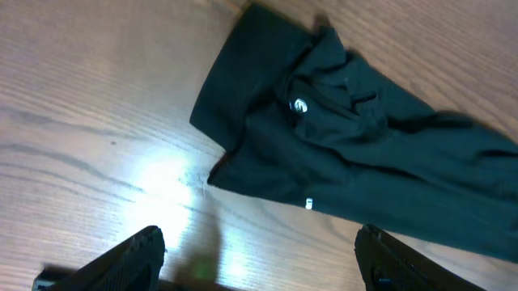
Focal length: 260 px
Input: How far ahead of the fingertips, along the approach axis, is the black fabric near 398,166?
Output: About 27.0 cm along the axis.
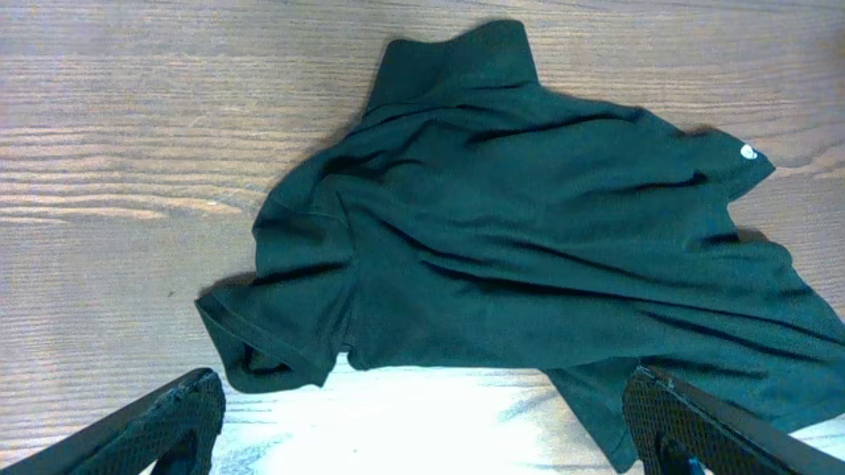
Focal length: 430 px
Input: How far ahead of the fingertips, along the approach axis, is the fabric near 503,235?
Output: About 27.9 cm along the axis.
